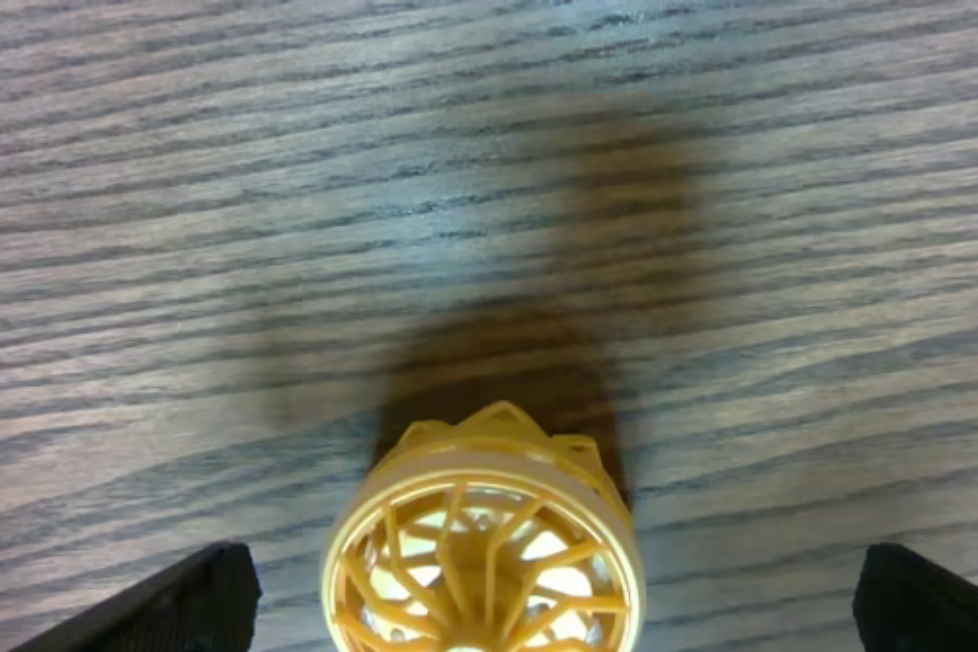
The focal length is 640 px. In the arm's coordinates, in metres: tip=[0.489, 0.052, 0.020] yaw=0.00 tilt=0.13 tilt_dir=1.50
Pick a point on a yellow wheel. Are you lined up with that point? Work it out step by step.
Yellow wheel: at (485, 557)
Spot straight below the gripper: (545, 581)
Offset right in the image ~ -0.009 m
Offset up in the image ~ 0.005 m
Image right, in the arm's axes = (cos(yaw), sin(yaw)) = (cos(0.00), sin(0.00)) = (1.000, 0.000)
Image up, in the arm's axes = (-sin(yaw), cos(yaw)) = (0.000, 1.000)
Move = offset right * image right + offset up * image up = -0.009 * (1.000, 0.000) + 0.005 * (0.000, 1.000) = (-0.009, 0.005) m
New position = tip + move = (0.489, 0.052) + (-0.009, 0.005) = (0.480, 0.057) m
Distance to move = sqrt((-0.009)**2 + 0.005**2) = 0.010 m
Lined up (within 0.02 m)? 0.010 < 0.02, so yes
